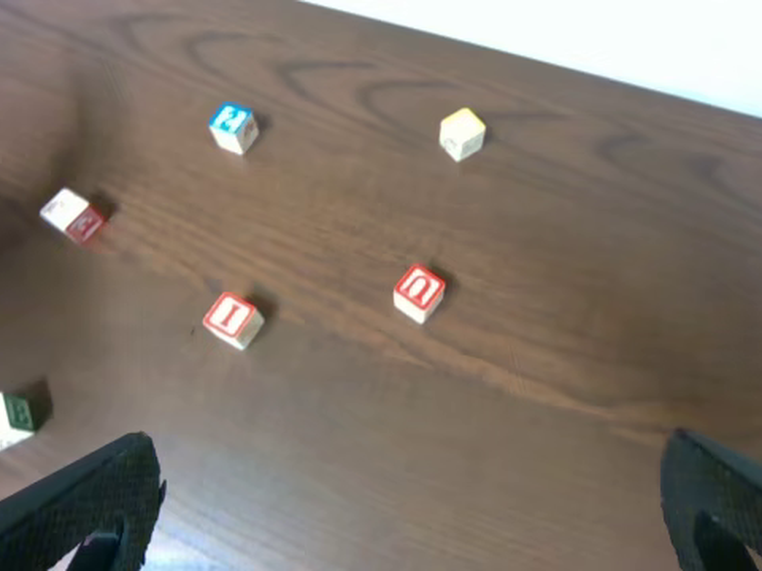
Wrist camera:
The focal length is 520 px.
Moving straight along its axis, the tool tip reaches the level of the white block at [461, 137] after 40.4 cm.
Measured sideways from the fingers, the position of the white block at [461, 137] is 5.1 cm to the right.
